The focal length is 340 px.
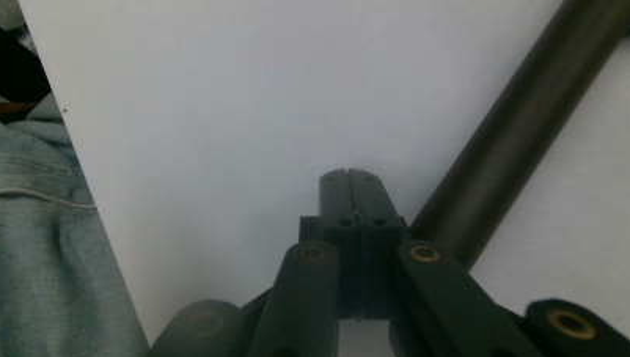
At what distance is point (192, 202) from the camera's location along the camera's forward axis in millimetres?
129

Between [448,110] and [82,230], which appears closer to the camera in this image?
[448,110]

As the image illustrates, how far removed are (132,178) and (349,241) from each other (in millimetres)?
101

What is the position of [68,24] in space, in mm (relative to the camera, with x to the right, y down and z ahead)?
(-116, -72, 159)

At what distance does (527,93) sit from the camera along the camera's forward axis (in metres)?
0.099

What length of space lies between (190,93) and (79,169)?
188 millimetres

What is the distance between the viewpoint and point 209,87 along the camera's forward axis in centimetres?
13.6

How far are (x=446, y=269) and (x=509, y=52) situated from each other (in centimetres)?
8.5

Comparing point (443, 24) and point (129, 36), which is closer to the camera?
point (443, 24)

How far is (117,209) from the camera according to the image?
0.135 metres

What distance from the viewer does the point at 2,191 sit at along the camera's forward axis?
217 millimetres

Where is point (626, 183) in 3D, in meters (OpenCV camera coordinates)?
(0.090, 0.001, 0.097)

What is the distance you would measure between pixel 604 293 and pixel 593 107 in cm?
5.4

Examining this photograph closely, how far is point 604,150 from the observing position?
0.100 meters

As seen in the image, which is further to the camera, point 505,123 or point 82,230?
point 82,230

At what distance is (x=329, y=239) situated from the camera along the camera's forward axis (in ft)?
0.252

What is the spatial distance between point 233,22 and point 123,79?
5.4 cm

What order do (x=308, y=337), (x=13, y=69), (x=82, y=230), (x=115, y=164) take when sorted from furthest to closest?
1. (x=13, y=69)
2. (x=82, y=230)
3. (x=115, y=164)
4. (x=308, y=337)

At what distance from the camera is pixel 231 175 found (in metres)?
0.127

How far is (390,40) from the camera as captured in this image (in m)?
0.122

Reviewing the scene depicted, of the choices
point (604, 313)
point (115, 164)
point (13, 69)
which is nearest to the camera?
point (604, 313)

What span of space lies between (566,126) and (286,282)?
9.8cm

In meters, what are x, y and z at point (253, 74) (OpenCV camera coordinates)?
(-0.024, -0.040, 0.132)
